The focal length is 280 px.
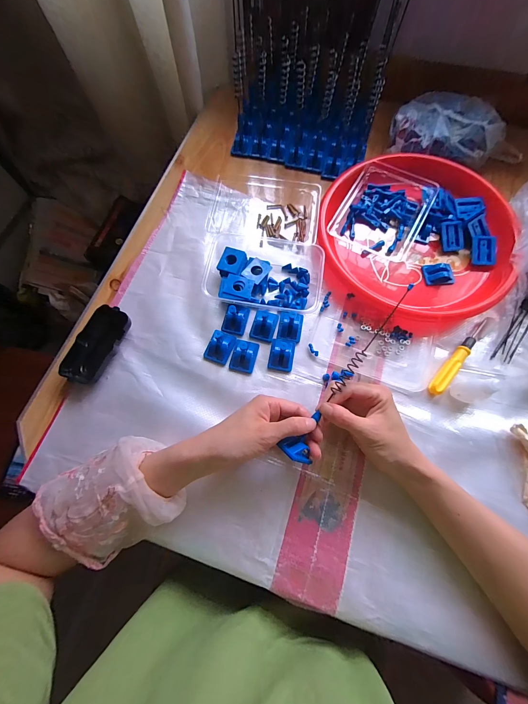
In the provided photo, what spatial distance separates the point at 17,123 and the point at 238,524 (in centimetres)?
122.7

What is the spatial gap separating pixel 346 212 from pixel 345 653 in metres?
0.580

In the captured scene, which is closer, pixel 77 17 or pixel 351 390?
pixel 351 390

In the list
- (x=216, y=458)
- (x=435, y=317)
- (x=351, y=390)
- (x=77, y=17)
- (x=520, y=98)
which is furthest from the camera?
(x=77, y=17)

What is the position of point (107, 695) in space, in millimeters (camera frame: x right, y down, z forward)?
(-124, 273, 224)

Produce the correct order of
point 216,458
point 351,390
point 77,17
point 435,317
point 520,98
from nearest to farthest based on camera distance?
point 216,458 < point 351,390 < point 435,317 < point 520,98 < point 77,17

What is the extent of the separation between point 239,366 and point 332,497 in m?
0.200

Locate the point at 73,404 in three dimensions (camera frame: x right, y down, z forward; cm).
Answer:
(-25.6, 7.0, 37.7)

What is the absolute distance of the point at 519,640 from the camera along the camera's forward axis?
0.284 m

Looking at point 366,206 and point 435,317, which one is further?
point 366,206

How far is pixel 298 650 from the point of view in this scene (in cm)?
30.3

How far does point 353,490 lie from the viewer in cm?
34.2

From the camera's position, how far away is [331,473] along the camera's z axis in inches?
13.67

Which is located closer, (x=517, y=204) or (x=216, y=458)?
(x=216, y=458)

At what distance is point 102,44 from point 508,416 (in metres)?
1.029

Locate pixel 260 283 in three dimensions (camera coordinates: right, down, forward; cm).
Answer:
(-0.5, -10.4, 42.0)

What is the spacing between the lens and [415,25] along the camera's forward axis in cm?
45.2

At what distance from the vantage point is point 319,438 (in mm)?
305

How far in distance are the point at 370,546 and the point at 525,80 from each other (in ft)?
2.581

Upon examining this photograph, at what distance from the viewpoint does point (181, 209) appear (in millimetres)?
483

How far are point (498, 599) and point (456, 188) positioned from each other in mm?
557

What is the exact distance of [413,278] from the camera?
16.91 inches

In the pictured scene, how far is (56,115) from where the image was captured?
0.835 metres
